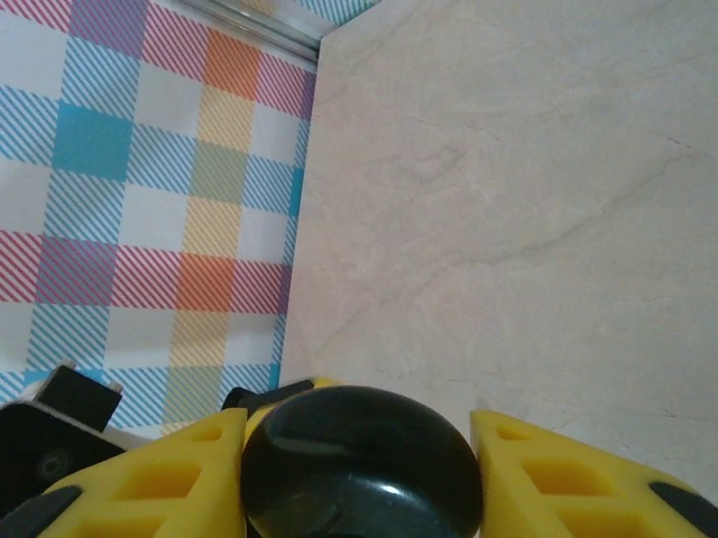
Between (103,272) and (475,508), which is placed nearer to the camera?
(475,508)

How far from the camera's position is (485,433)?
8.0cm

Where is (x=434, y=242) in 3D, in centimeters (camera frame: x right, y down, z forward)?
(8.8, -3.1, 48.2)

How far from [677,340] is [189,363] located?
61.7cm

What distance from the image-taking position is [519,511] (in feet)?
0.206

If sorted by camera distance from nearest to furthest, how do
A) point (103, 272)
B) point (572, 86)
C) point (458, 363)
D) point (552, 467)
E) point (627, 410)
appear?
point (552, 467) → point (627, 410) → point (572, 86) → point (458, 363) → point (103, 272)

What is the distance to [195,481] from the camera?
0.215 feet

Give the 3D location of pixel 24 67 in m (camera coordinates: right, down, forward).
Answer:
(-0.405, -0.249, 0.536)

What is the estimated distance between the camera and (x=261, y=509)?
0.075 metres

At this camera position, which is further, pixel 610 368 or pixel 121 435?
pixel 610 368

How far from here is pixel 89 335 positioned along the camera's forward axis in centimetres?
59.3

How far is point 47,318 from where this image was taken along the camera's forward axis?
56.3cm

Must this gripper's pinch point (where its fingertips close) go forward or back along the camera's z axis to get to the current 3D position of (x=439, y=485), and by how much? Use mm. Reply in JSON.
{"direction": "back", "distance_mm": 19}

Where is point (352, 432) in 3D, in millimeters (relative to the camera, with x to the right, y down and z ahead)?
(0, 28, 77)

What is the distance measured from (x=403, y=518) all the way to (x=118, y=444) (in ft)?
0.335

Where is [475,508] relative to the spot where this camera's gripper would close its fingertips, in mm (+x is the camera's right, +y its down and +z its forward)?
(20, 7, -16)

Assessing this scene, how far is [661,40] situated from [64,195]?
0.657 m

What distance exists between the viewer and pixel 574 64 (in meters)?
0.376

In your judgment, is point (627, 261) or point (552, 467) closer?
point (552, 467)

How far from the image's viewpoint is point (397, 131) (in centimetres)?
54.9

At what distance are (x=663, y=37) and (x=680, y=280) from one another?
18.2 cm

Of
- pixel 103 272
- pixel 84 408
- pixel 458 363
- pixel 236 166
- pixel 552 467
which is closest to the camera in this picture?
pixel 552 467

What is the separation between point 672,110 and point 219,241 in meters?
0.591

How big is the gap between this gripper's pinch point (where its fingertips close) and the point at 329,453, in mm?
19

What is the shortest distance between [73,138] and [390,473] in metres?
0.656

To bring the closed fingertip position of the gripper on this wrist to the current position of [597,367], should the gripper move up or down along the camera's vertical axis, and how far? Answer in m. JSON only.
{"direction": "down", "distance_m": 0.040}

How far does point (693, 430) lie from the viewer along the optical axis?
0.944 ft
